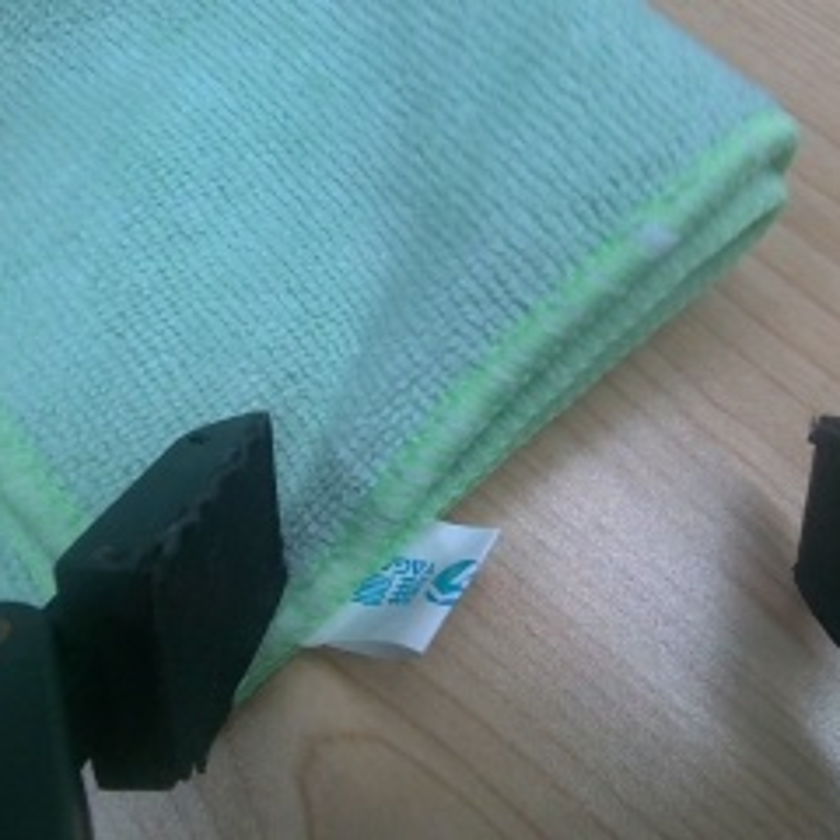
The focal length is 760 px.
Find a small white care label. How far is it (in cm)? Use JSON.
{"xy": [386, 621], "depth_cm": 9.4}
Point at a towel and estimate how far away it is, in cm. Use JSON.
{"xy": [348, 218], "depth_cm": 10.2}
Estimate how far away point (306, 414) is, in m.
0.096
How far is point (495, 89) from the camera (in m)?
0.097
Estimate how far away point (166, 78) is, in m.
0.113
